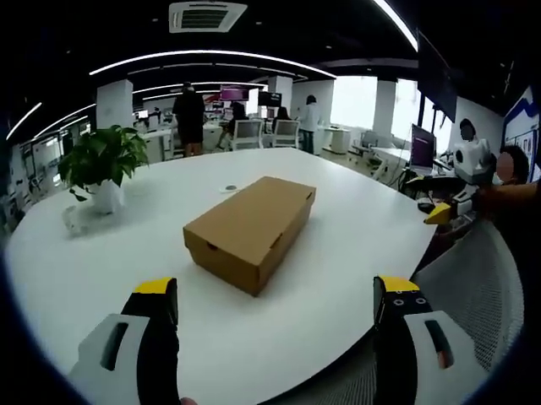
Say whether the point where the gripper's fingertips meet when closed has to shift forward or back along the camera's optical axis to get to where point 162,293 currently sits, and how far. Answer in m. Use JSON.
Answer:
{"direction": "back", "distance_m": 0.047}

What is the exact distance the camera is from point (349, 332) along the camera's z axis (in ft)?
0.688

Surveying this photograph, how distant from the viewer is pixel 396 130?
149.15 inches

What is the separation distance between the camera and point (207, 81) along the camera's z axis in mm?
5133

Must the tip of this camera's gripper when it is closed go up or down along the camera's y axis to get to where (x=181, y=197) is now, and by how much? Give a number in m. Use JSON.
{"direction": "up", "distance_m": 0.066}

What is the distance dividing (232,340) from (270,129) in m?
3.775

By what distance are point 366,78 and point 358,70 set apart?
35.4 cm

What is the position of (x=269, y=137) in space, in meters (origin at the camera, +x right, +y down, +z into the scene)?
(-0.136, -1.205, 3.204)

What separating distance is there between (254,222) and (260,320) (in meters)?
0.170

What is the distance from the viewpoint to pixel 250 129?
2.665 metres

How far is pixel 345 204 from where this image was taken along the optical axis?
1.916 ft

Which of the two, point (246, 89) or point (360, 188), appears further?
point (246, 89)

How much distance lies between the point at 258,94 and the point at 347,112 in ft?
9.975

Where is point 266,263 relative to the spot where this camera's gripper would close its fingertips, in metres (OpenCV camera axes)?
(-0.012, 0.044, 0.135)

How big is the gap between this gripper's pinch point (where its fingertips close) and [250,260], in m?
0.120

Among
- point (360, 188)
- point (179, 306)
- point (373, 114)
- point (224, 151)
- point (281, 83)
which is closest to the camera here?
point (179, 306)

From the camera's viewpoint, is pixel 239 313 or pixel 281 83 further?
pixel 281 83

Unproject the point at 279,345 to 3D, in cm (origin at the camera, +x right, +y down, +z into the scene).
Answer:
(0.4, 20.8, 19.6)

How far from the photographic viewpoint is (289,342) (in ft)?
0.656

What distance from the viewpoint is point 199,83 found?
4.967 metres

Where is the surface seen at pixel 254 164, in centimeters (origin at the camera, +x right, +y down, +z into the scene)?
(-11.2, -18.9, 91.1)

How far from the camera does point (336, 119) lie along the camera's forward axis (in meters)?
5.250

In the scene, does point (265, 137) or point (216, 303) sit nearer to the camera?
point (216, 303)

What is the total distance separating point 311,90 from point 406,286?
7.129 meters

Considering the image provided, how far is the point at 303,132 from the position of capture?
12.385 feet

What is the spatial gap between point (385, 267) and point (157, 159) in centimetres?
327.3

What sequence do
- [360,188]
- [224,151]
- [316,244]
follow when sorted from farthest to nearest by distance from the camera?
1. [224,151]
2. [360,188]
3. [316,244]
